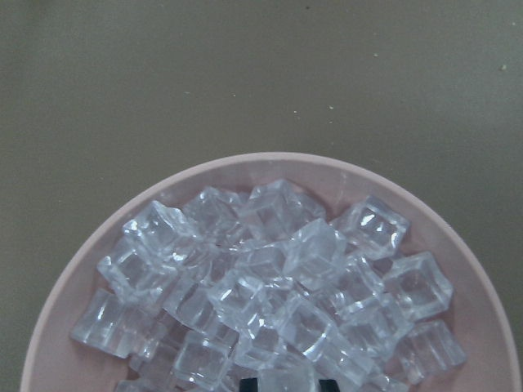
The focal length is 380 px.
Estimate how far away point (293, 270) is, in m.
0.177
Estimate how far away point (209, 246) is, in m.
0.181
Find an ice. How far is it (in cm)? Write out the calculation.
Pixel: (417, 282)
Edges: (401, 259), (436, 314)
Size in pixels = √((436 - 401)² + (314 - 259)²) = 65 px
Physical size ≈ 2.9 cm
Depth = focal length · physical size / size in pixels = 380 · 2.9 / 65 = 17.0 cm
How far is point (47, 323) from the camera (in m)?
0.150
